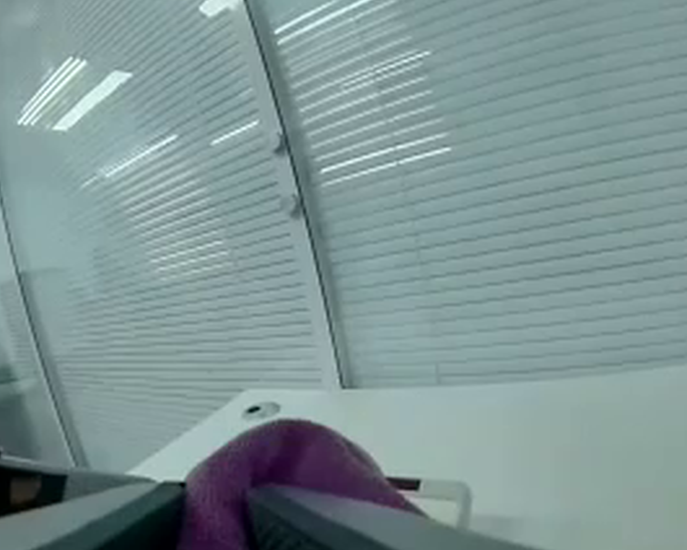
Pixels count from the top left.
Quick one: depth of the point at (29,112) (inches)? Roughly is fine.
~35 in
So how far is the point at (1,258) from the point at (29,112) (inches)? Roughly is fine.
~23 in
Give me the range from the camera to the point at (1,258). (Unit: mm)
~1079 mm
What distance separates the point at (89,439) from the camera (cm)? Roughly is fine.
~108 cm
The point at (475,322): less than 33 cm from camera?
no
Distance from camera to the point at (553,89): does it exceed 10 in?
yes
